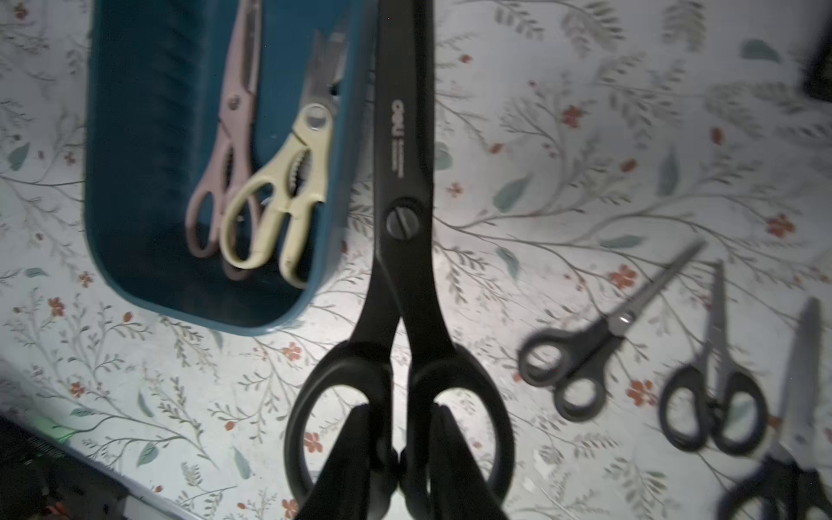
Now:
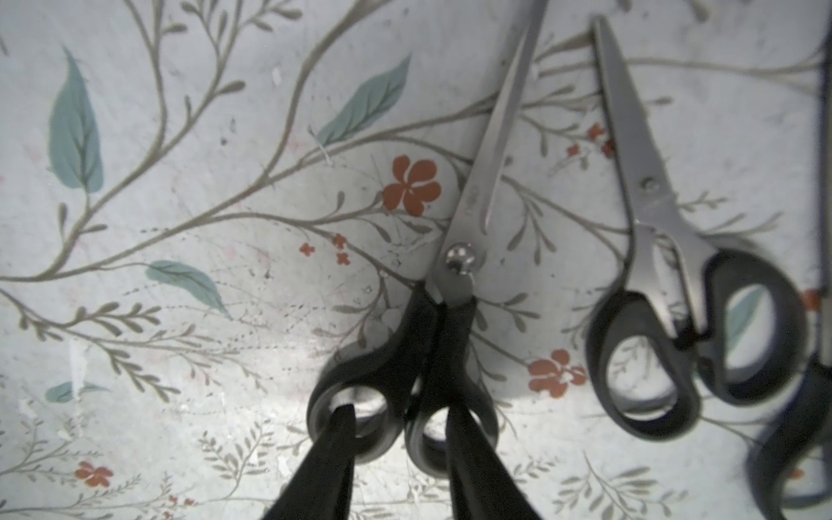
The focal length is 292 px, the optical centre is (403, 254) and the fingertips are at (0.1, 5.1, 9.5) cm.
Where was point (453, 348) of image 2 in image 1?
[604, 354]
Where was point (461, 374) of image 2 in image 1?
[602, 367]
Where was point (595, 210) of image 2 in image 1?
[692, 327]
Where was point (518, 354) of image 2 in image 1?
[629, 372]
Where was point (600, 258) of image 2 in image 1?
[686, 348]
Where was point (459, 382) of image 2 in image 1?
[601, 371]
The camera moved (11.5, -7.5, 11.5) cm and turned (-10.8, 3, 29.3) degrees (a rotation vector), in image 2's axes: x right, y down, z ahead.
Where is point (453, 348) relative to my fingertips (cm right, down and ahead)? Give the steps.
Match in image 1: (604, 354)
Lens distortion: small
Corrected for the turn = (604, 354) rotated by (10.8, -3, -29.3) degrees = (589, 195)
Shift in y = 195 - 348 = -153 px
Pixels from centre = 195 - 254 = -59 px
Depth = (focal length * move down - pixels from centre * move ahead) / shift = (292 * (-7.5) - (-59) * 11.5) / (-153) = (-2190 - (-678.5)) / (-153) = -1511.5 / (-153) = 9.9 cm
Right of the camera ~ 1.7 cm
Down from the camera ~ 3.0 cm
From the fingertips = (right, down, depth) - fingertips = (1.7, 3.0, 9.9) - (0.1, 5.1, 9.5) = (1.6, -2.1, 0.4) cm
Between the fingers? maybe
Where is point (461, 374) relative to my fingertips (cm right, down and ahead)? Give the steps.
Match in image 1: (602, 367)
Lens distortion: small
Corrected for the turn = (602, 367) rotated by (10.8, -3, -29.3) degrees = (592, 207)
Shift in y = 207 - 374 = -167 px
Pixels from centre = 207 - 254 = -47 px
Depth = (focal length * move down - pixels from centre * move ahead) / shift = (292 * (-7.5) - (-47) * 11.5) / (-167) = (-2190 - (-540.5)) / (-167) = -1649.5 / (-167) = 9.9 cm
Right of the camera ~ 2.0 cm
Down from the camera ~ 3.8 cm
From the fingertips = (right, down, depth) - fingertips = (2.0, 3.8, 9.9) - (0.1, 5.1, 9.5) = (1.9, -1.3, 0.4) cm
Between the fingers? maybe
